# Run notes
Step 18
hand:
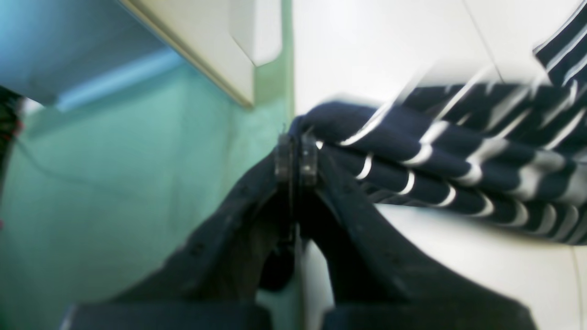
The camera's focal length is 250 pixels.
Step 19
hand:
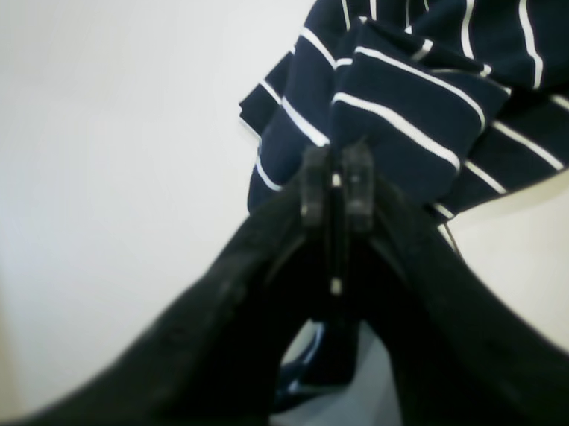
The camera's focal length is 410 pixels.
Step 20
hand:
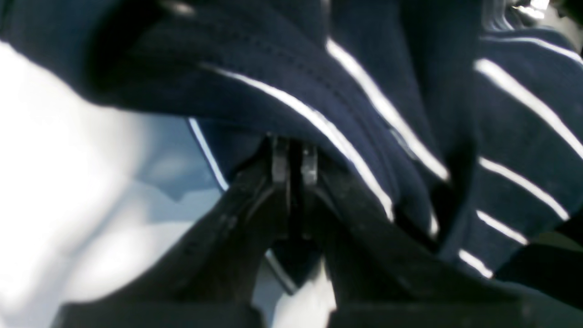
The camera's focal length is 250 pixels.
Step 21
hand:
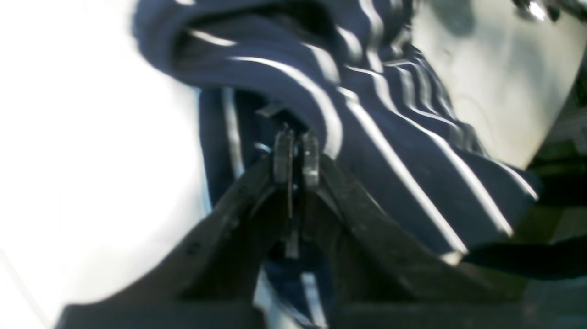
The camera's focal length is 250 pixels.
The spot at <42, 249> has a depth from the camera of 12.9 centimetres.
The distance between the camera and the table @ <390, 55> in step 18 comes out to 40.1 centimetres.
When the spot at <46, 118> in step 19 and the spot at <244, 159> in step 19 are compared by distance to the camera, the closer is the spot at <244, 159> in step 19.
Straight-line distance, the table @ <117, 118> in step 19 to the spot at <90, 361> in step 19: 15.5 centimetres.
